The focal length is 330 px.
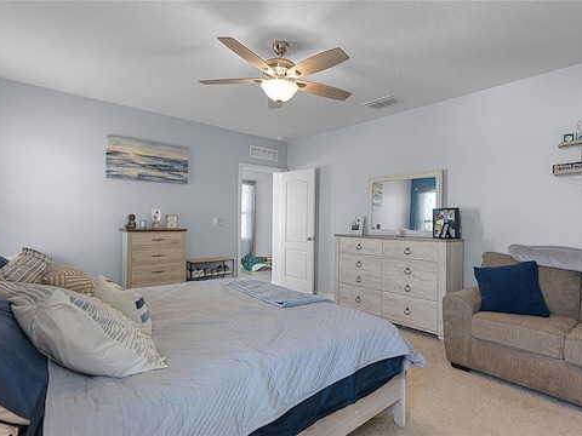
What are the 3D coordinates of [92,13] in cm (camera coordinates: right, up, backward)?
(-133, 138, -236)

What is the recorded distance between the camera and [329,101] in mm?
3822

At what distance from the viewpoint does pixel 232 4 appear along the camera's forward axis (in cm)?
216

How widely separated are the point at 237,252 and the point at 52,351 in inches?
159

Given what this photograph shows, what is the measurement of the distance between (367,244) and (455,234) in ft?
3.28

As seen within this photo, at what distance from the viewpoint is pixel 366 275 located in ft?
13.1

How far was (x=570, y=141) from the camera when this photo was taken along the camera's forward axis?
2.73 m

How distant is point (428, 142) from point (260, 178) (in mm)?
5311

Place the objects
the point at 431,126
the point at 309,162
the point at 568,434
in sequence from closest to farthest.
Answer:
the point at 568,434, the point at 431,126, the point at 309,162

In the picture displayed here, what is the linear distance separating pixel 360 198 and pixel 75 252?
3584 millimetres

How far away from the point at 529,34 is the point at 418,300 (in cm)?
252

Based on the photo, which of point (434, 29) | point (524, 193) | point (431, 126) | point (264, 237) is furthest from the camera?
point (264, 237)

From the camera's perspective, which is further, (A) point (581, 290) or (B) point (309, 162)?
(B) point (309, 162)

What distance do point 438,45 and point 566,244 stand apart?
2.08 metres

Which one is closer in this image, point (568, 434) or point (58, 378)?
point (58, 378)

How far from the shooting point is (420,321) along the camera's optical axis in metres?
3.42

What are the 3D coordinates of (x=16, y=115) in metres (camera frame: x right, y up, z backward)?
(-2.84, 1.07, -3.70)

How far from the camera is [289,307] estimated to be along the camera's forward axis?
2.13 meters

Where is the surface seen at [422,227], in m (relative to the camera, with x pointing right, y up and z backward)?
(1.58, -0.11, -3.85)

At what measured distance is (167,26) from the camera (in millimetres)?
2448

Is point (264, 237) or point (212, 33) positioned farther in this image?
point (264, 237)

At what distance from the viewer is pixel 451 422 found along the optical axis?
198 centimetres

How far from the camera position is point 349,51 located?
8.80 feet
